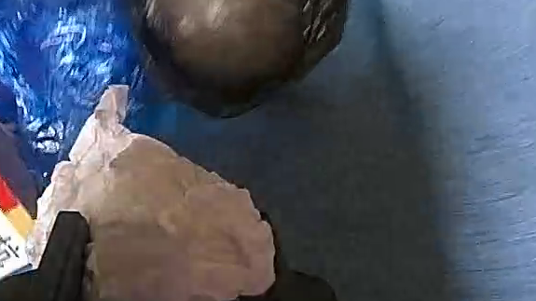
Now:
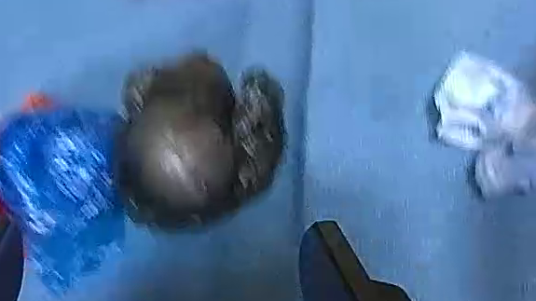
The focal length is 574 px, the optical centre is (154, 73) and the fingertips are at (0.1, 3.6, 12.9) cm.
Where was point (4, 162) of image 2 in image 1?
out of view
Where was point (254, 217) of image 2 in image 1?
[336, 77]
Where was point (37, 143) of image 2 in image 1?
[28, 28]
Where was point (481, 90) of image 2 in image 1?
out of view
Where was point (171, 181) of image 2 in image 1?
[215, 42]
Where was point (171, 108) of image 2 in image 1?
out of view
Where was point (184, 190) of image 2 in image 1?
[235, 51]
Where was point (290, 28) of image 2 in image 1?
out of view
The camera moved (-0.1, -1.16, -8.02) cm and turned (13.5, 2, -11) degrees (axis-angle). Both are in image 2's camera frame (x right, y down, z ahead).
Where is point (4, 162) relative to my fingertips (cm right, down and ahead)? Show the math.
Same point in image 1: out of view, so can't triangulate
Estimated depth ≈ 29.4 cm
Right of the camera ≈ -8.0 cm
Down from the camera ≈ 4.7 cm
From the fingertips = (right, down, depth) − fingertips = (-8.0, 4.7, 29.4) − (0.1, 3.6, 12.9) = (-8.1, 1.1, 16.5) cm
Would the fingertips close on that exact spot? no
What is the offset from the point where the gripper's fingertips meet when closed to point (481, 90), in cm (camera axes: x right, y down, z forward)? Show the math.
Same point in image 1: out of view, so can't triangulate
Estimated depth ≈ 22.5 cm
Right of the camera ≈ 14.5 cm
Down from the camera ≈ 0.7 cm
From the fingertips = (right, down, depth) − fingertips = (14.5, 0.7, 22.5) − (0.1, 3.6, 12.9) = (14.4, -2.9, 9.6) cm
Would the fingertips close on that exact spot? no
